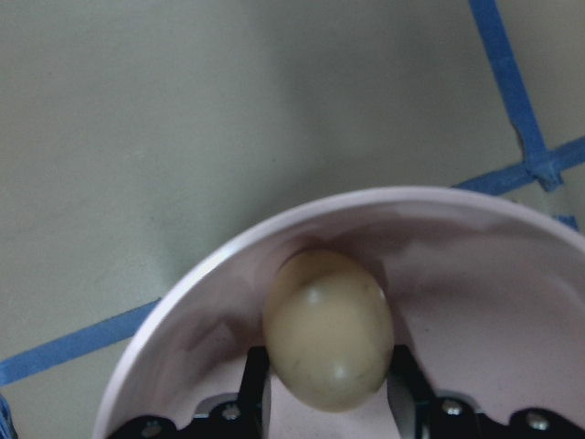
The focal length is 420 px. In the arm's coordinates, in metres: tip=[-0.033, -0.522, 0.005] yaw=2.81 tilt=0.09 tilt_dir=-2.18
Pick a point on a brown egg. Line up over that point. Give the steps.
Brown egg: pixel (329, 330)
Spot straight below the gripper: (327, 373)
Offset right in the image ~ -0.001 m
Offset up in the image ~ 0.023 m
Image right, in the arm's axes = (cos(yaw), sin(yaw)) = (cos(2.81), sin(2.81)) = (-0.946, 0.326)
Image up, in the arm's axes = (-sin(yaw), cos(yaw)) = (-0.326, -0.946)
Move = offset right * image right + offset up * image up = -0.001 * (-0.946, 0.326) + 0.023 * (-0.326, -0.946) = (-0.007, -0.022) m
New position = tip + move = (-0.033, -0.522) + (-0.007, -0.022) = (-0.040, -0.544) m
Distance to move = sqrt((-0.007)**2 + (-0.022)**2) = 0.023 m
Lined up already (within 0.02 m)? 0.023 >= 0.02, so no
